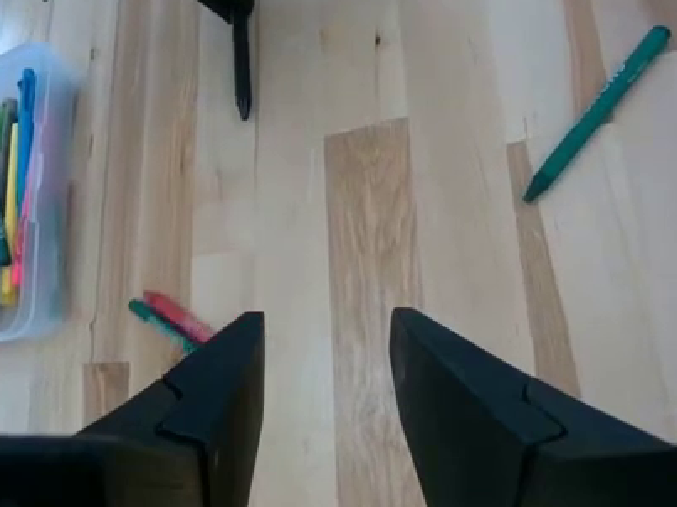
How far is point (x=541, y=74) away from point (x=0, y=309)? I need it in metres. ~0.36 metres.
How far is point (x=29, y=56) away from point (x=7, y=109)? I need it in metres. ~0.05 metres.
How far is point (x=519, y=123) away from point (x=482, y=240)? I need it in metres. ~0.06 metres.
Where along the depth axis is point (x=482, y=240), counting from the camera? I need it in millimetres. ~254 millimetres.
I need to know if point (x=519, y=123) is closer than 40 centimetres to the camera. Yes.
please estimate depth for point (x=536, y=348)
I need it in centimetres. ~24 centimetres.
